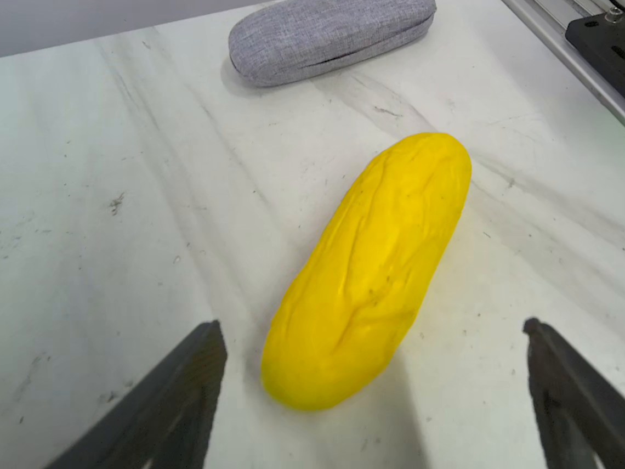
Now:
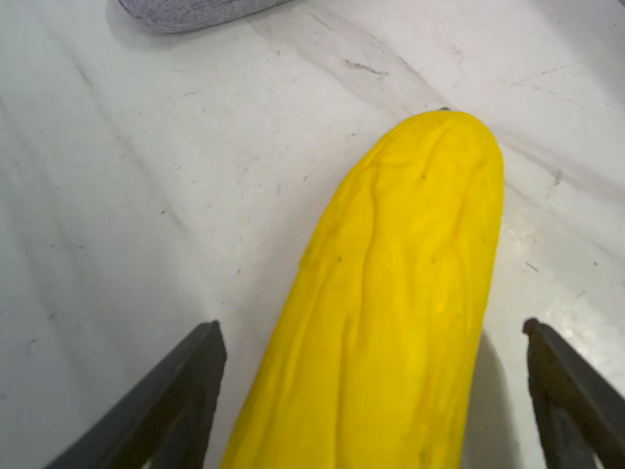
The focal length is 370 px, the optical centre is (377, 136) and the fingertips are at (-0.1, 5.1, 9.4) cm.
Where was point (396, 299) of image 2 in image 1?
[387, 211]
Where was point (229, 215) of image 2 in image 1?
[295, 195]
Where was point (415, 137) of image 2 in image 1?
[412, 141]
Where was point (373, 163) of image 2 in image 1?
[386, 152]
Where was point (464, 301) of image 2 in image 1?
[423, 219]
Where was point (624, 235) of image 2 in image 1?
[552, 219]
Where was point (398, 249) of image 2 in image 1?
[392, 188]
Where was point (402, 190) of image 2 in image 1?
[399, 163]
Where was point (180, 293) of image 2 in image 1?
[263, 236]
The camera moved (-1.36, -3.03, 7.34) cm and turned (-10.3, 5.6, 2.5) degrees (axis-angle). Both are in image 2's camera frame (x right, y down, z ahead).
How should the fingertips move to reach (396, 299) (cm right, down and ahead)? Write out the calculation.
Match in image 1: (387, 211)
Lens distortion: small
Corrected for the turn = (387, 211) rotated by (10.3, -5.6, -2.5) degrees = (353, 144)
Disparity in y = 144 - 299 = -155 px
Pixels from centre = 144 - 136 = 8 px
Depth = (focal length * move down - pixels from centre * move ahead) / disparity = (370 * (-3.03) - 8 * 7.34) / (-155) = (-1121.1 - 58.72) / (-155) = -1179.82 / (-155) = 7.6 cm
Right of the camera ≈ 0.4 cm
Down from the camera ≈ 3.1 cm
Offset = (right, down, depth) - fingertips = (0.4, 3.1, 7.6) - (-0.1, 5.1, 9.4) = (0.5, -2.0, -1.8) cm
Would the fingertips close on that exact spot? no
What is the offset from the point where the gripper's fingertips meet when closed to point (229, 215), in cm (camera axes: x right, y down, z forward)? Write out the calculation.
Match in image 1: (295, 195)
Lens distortion: small
Corrected for the turn = (295, 195) rotated by (10.3, -5.6, -2.5) degrees = (259, 133)
Disparity in y = 133 - 215 = -82 px
Pixels from centre = 133 - 136 = -3 px
Depth = (focal length * move down - pixels from centre * move ahead) / disparity = (370 * (-3.03) - (-3) * 7.34) / (-82) = (-1121.1 - (-22.02)) / (-82) = -1099.08 / (-82) = 13.4 cm
Right of the camera ≈ -5.4 cm
Down from the camera ≈ 2.7 cm
Offset = (right, down, depth) - fingertips = (-5.4, 2.7, 13.4) - (-0.1, 5.1, 9.4) = (-5.3, -2.4, 4.0) cm
Would the fingertips close on that exact spot? no
